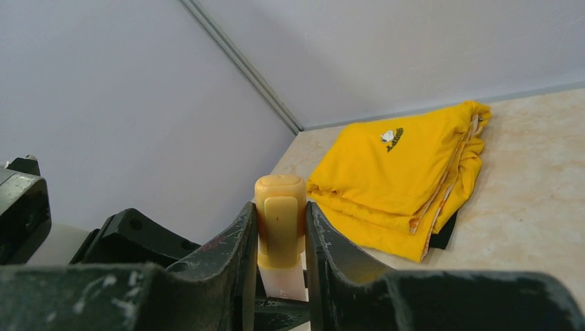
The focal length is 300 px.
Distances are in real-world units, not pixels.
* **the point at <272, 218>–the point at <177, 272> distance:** 6.5 cm
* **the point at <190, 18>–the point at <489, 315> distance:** 93.3 cm
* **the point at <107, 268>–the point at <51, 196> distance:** 76.9 cm
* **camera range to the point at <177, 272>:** 7.0 cm
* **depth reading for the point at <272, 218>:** 13.2 cm
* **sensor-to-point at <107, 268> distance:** 3.4 cm
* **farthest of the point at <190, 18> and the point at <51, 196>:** the point at <190, 18>
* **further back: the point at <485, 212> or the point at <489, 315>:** the point at <485, 212>
